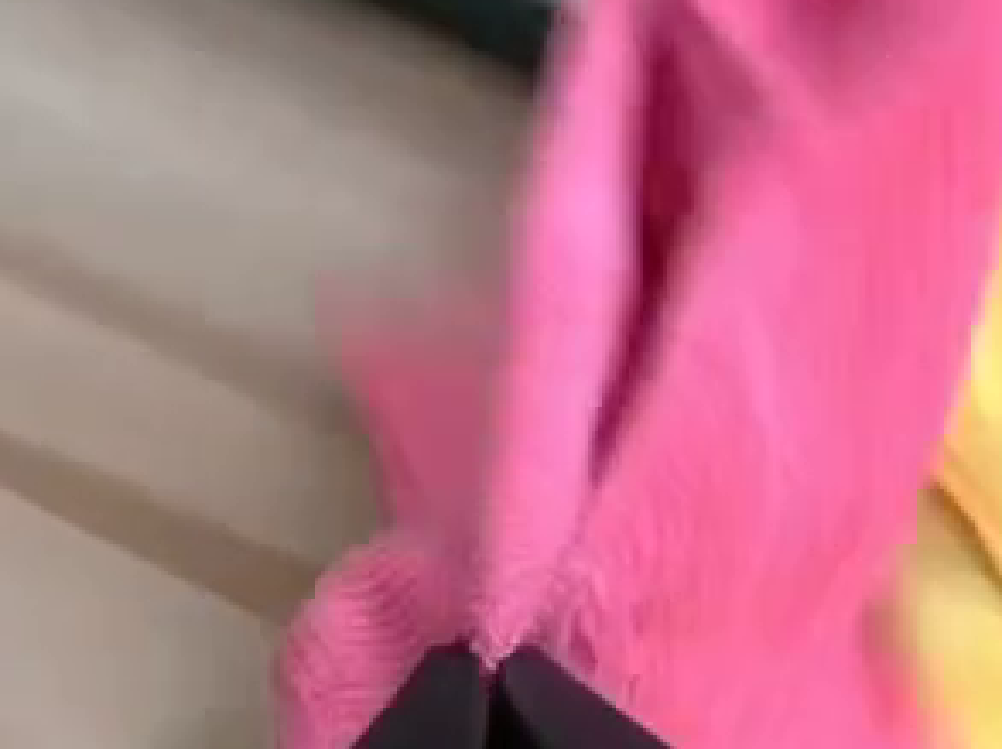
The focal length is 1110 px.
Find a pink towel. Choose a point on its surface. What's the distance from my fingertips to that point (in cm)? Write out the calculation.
Where the fingertips would meet: pixel (496, 697), depth ≈ 10.9 cm
Pink towel: pixel (654, 432), depth ≈ 18.0 cm
Forward = object depth − fingertip depth = 18.0 − 10.9 = 7.1 cm
Right of the fingertips ≈ 3.3 cm
Down from the fingertips ≈ -3.1 cm
Distance = √(forward² + right² + down²) = √(7.1² + 3.3² + (-3.1)²) = 8.4 cm
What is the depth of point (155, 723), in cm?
24.6
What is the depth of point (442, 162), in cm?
27.0
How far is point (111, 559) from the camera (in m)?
0.253
